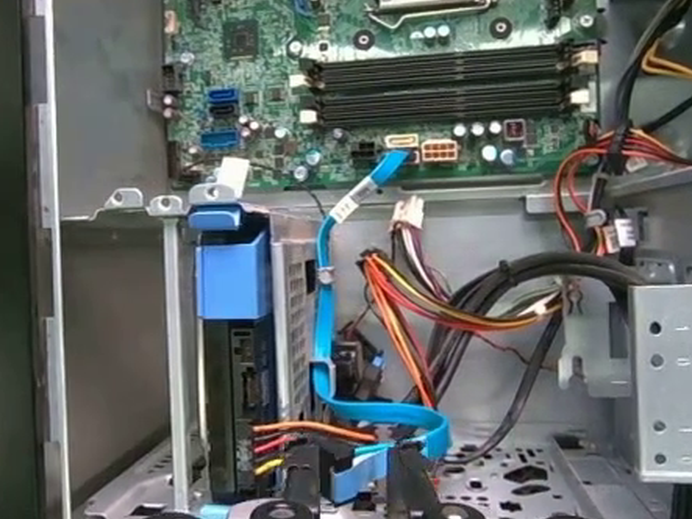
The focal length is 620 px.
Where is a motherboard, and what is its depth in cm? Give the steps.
Pixel: (366, 5)
Edge pixels: (166, 20), (597, 20)
Size in the image = 597 − 166 = 431 px
Real size ≈ 25.0 cm
Depth = focal length × real size ÷ size in the image = 620 × 25.0 ÷ 431 = 36.0 cm
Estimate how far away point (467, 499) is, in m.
0.290
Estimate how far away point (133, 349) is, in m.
0.334
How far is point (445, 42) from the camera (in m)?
0.353
